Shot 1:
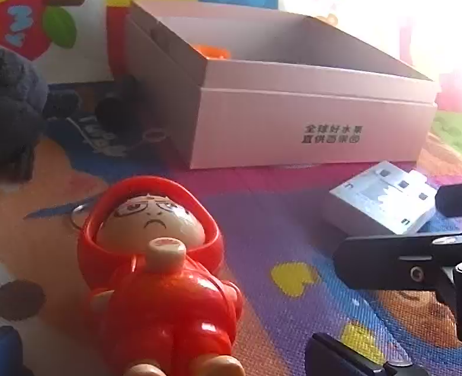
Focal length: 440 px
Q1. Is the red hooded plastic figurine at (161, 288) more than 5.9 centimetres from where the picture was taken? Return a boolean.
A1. True

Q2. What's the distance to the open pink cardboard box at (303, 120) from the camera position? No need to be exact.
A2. 27 centimetres

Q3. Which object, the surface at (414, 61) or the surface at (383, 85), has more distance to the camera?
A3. The surface at (414, 61)

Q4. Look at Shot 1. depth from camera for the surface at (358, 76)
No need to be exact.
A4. 27 centimetres

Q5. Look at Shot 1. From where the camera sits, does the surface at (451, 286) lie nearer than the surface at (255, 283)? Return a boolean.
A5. True

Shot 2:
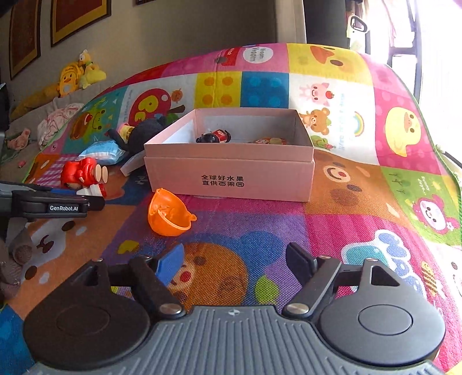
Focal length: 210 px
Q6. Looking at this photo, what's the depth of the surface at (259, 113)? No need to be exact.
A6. 38 centimetres

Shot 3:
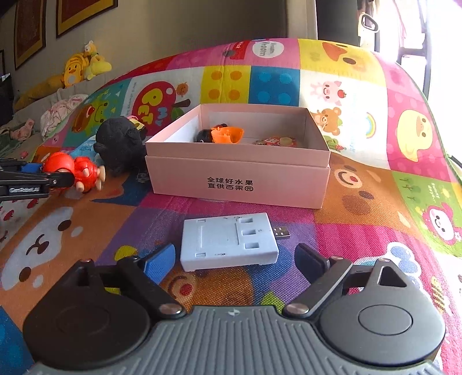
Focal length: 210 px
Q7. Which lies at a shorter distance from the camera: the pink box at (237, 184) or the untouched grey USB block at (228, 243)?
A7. The untouched grey USB block

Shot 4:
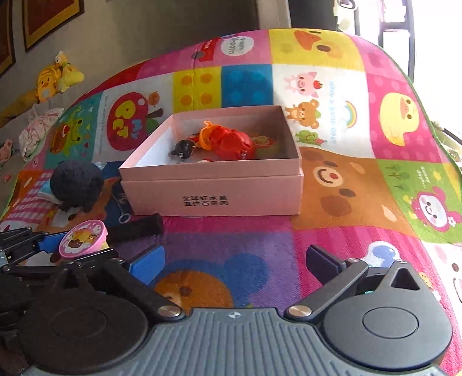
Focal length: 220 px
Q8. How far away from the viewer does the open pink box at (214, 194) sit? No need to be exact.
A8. 23 centimetres

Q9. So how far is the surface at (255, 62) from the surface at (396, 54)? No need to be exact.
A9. 275 centimetres

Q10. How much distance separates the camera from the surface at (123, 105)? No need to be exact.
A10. 43 centimetres

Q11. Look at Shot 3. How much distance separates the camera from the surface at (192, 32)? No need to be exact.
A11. 100 centimetres

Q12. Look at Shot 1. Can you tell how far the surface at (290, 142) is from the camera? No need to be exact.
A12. 28 centimetres

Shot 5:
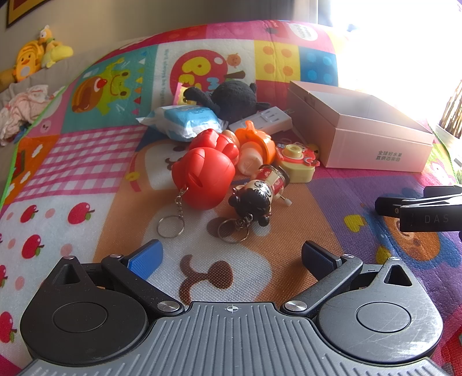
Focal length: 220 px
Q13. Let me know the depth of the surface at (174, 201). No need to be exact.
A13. 19 centimetres

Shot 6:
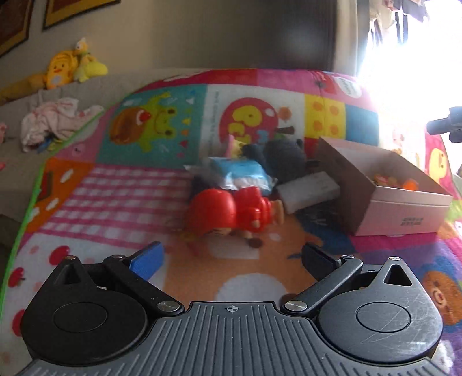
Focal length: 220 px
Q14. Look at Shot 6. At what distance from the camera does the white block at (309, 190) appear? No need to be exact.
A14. 27 centimetres

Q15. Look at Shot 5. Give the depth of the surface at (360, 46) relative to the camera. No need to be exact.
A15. 40 centimetres

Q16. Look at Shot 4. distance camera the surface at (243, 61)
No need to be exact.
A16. 39 centimetres

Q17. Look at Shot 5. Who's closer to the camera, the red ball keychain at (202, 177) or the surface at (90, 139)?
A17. The red ball keychain at (202, 177)

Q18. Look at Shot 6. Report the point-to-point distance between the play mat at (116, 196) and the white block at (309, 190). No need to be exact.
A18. 27 centimetres

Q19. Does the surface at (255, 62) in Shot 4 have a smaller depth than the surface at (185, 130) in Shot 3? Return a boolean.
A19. False

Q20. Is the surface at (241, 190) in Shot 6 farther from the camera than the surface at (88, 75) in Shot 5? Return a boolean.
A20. False

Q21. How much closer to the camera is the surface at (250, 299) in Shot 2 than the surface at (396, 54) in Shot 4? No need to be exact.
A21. 160 centimetres

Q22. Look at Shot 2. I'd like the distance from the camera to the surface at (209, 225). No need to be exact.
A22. 22 centimetres

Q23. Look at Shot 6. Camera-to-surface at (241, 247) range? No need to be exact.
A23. 21 centimetres

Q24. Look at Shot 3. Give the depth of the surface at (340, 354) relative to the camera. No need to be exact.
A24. 4 centimetres

